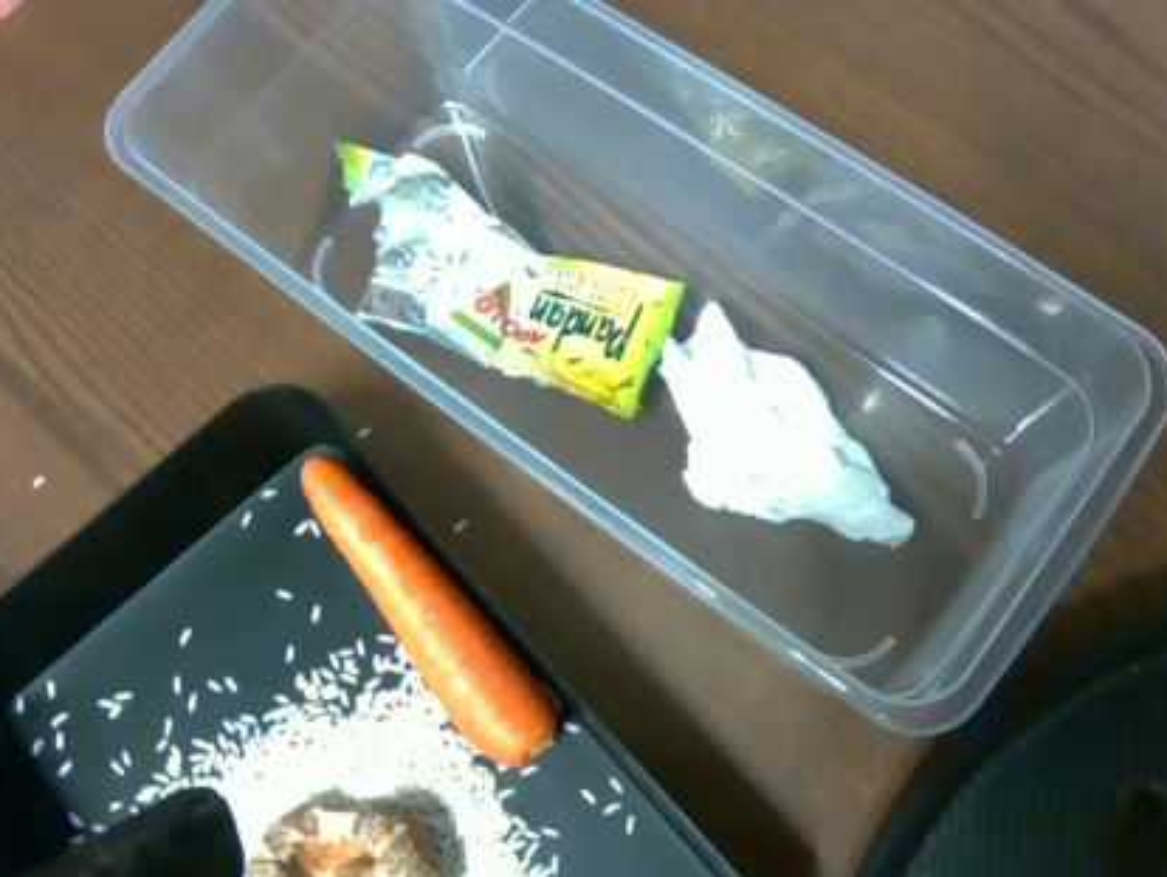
(1) With a barrier placed midway between the carrot and the white tissue, which side of it in the image, right or left, would the arm reach to grab the carrot?
a: left
b: right
Solution: a
(2) To set a cup at the far left of the pair in the image, next to which object should it go, the carrot or the white tissue?
a: the white tissue
b: the carrot
Solution: b
